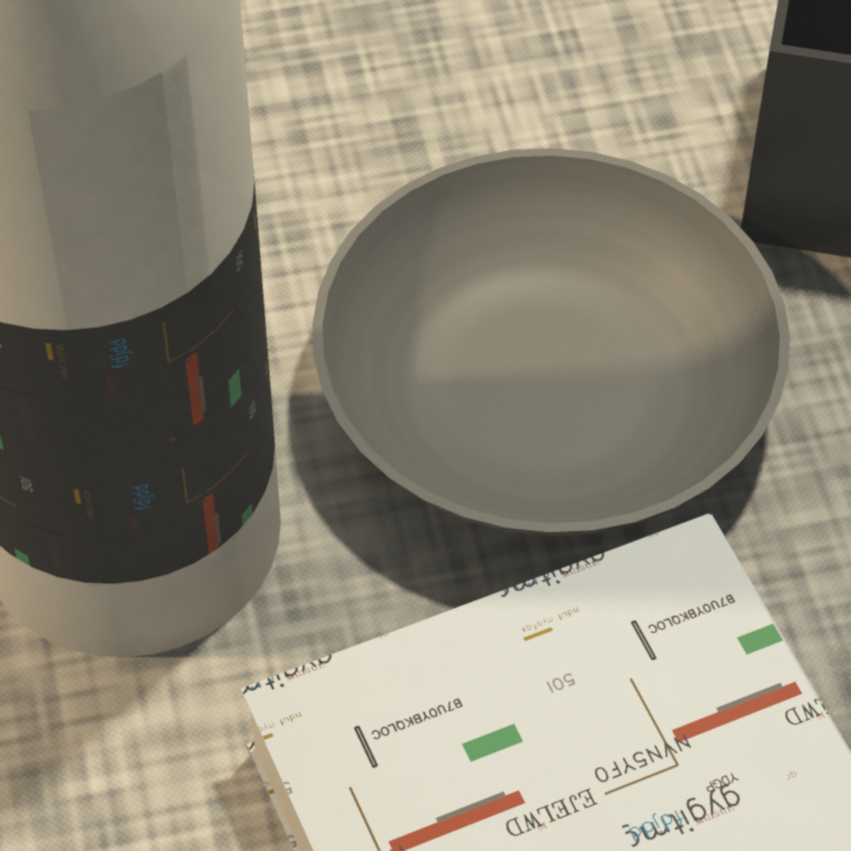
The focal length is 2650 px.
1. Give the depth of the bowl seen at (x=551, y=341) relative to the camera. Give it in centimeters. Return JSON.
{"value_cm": 80.9}
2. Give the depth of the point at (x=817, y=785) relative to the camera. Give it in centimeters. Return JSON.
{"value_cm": 69.2}
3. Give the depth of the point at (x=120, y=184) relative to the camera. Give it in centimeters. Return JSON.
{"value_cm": 58.6}
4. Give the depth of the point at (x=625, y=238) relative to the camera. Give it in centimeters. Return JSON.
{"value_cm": 81.9}
